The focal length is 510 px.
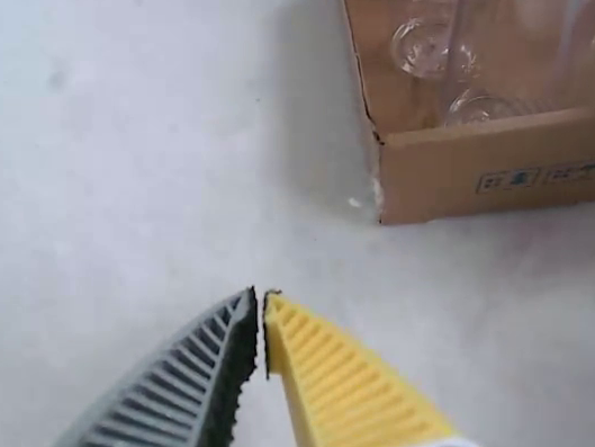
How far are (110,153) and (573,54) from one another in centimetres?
20.8

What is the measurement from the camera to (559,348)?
0.167m

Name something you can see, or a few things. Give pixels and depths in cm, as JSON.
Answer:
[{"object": "box", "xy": [516, 171], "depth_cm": 16.7}]

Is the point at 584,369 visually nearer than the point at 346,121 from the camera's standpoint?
Yes

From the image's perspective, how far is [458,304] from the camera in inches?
7.01

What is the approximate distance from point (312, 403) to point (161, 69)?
0.206 meters

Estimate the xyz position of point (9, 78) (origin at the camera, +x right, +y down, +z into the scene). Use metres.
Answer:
(-0.153, -0.077, 0.267)

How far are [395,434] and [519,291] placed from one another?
0.109 metres

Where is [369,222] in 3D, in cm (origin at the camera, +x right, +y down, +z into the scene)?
(2.8, 0.0, 19.8)

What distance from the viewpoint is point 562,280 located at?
17.7 cm

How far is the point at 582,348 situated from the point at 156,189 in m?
0.171

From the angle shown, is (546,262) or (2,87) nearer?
(546,262)

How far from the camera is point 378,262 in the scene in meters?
0.189

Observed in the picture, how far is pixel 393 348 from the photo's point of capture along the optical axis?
0.174m

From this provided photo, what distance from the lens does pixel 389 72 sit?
0.228 meters

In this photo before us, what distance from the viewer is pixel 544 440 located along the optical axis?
0.156m

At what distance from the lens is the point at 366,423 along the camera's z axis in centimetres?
8.9
